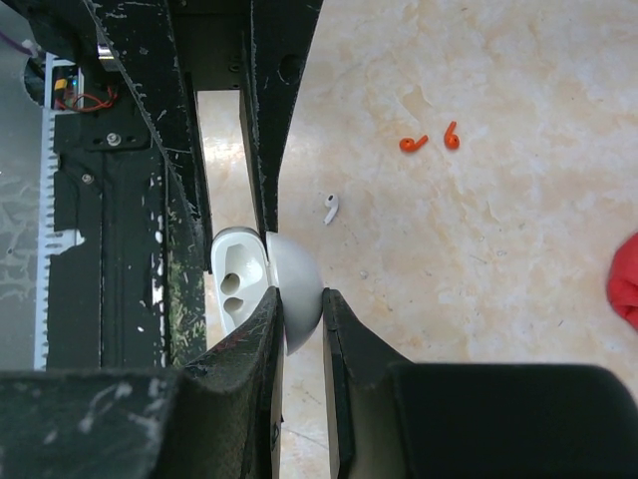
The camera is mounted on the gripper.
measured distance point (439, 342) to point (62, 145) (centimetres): 44.9
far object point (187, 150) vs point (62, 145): point (62, 145)
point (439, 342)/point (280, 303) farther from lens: point (439, 342)
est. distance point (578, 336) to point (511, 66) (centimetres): 30.5
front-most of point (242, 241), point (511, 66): point (242, 241)
